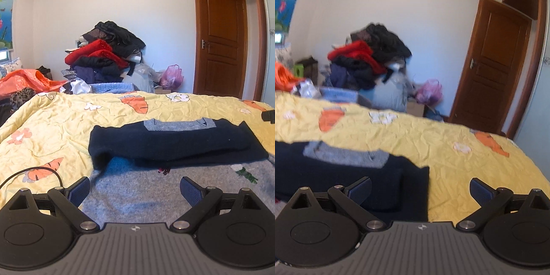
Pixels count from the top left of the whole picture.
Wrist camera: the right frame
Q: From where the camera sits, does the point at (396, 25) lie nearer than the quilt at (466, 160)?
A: no
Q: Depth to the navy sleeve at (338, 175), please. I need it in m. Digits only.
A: 0.256
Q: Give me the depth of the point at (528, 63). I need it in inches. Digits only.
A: 66.3
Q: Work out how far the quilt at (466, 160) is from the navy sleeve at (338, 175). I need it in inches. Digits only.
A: 12.7
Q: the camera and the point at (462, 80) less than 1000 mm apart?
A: no
